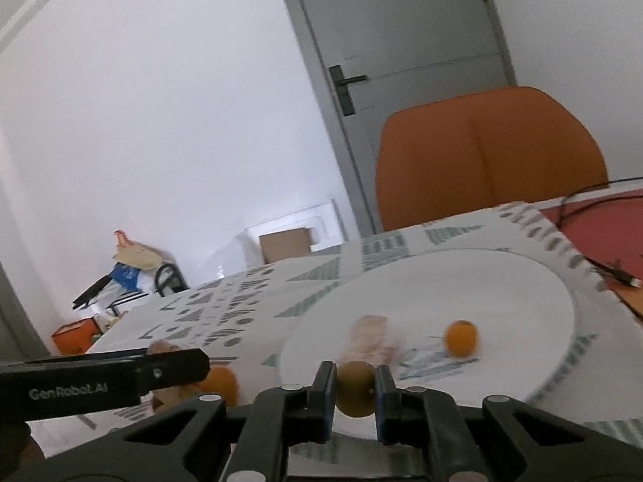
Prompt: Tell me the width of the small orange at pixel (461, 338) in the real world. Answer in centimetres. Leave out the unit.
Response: 2.3

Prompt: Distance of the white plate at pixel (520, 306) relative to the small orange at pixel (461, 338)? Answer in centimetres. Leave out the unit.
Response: 5.3

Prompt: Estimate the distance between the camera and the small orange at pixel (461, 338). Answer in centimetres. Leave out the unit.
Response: 24.1

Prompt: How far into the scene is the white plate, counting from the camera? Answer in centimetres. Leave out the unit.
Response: 25.3

